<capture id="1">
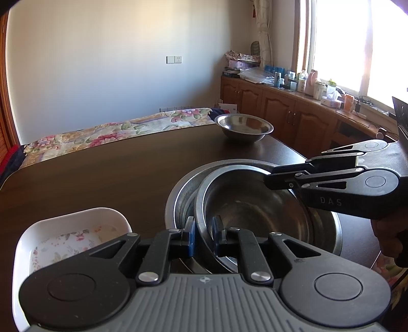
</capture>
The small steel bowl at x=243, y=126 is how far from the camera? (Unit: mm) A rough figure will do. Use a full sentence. The range from the camera to the small steel bowl at x=243, y=126 is 442 mm.
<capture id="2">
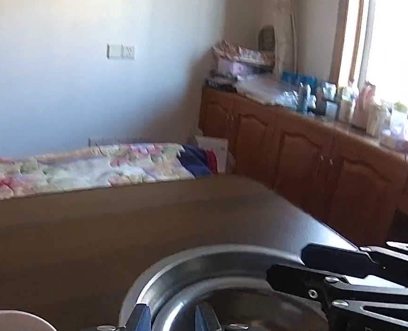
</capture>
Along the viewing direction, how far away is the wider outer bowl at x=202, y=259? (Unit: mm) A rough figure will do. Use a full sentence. The photo places the wider outer bowl at x=202, y=259 at a depth of 212 mm.
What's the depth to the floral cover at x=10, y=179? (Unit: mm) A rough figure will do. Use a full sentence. The distance from the camera to the floral cover at x=10, y=179 comes out to 1064 mm.
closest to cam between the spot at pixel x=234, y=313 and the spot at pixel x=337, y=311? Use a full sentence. Between the spot at pixel x=234, y=313 and the spot at pixel x=337, y=311, the one that comes first in depth is the spot at pixel x=337, y=311.
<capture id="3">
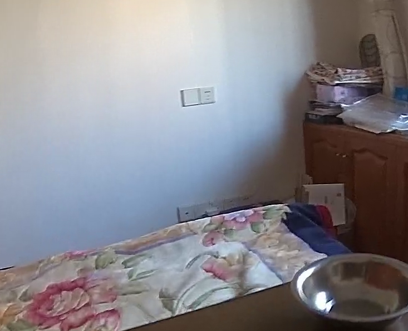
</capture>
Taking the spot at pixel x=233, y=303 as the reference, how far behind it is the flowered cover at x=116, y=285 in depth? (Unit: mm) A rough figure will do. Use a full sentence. Relative to the camera, the flowered cover at x=116, y=285 is deeper than the spot at pixel x=233, y=303 by 650 mm.
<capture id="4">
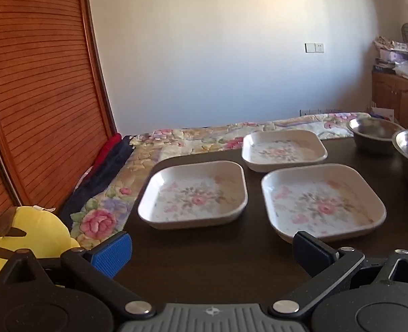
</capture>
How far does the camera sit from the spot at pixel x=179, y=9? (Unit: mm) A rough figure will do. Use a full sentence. The estimated depth of the spot at pixel x=179, y=9 from the camera is 1740 mm.
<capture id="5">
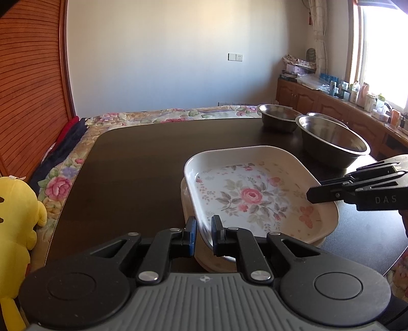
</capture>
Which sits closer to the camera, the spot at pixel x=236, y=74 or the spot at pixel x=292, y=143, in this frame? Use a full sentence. Looking at the spot at pixel x=236, y=74 and the spot at pixel x=292, y=143, the camera sits closer to the spot at pixel x=292, y=143.
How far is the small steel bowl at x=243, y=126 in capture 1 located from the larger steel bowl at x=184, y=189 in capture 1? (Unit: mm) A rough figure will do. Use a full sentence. As the crow flies, the small steel bowl at x=243, y=126 in capture 1 to the larger steel bowl at x=184, y=189 in capture 1 is 316 mm.
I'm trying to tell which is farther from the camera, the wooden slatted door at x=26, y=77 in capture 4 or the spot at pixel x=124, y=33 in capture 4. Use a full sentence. Checking the wooden slatted door at x=26, y=77 in capture 4 against the spot at pixel x=124, y=33 in capture 4, the farther from the camera turns out to be the spot at pixel x=124, y=33 in capture 4.
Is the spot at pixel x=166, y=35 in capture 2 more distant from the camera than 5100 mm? no
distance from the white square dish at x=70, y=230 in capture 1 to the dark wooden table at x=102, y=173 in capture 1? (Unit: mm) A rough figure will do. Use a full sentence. As the crow flies, the white square dish at x=70, y=230 in capture 1 to the dark wooden table at x=102, y=173 in capture 1 is 135 mm.
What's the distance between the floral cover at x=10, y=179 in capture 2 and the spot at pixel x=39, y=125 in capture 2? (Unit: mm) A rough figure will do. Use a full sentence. The estimated distance from the spot at pixel x=39, y=125 in capture 2 to the floral cover at x=10, y=179 in capture 2 is 910 mm.
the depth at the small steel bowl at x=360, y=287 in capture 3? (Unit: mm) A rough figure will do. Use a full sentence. The camera sees the small steel bowl at x=360, y=287 in capture 3 at a depth of 401 mm.
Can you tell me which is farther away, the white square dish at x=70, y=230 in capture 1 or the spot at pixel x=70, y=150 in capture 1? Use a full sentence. Between the white square dish at x=70, y=230 in capture 1 and the spot at pixel x=70, y=150 in capture 1, the one lying at greater depth is the spot at pixel x=70, y=150 in capture 1.
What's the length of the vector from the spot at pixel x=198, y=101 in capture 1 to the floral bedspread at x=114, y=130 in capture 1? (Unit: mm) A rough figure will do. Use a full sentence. The vector from the spot at pixel x=198, y=101 in capture 1 to the floral bedspread at x=114, y=130 in capture 1 has a length of 1255 mm.
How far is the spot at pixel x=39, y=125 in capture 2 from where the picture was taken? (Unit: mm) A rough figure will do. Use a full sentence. Relative to the camera, the spot at pixel x=39, y=125 in capture 2 sits at a depth of 1878 mm.
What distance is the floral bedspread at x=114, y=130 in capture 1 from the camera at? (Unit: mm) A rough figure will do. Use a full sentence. The depth at the floral bedspread at x=114, y=130 in capture 1 is 1097 mm.
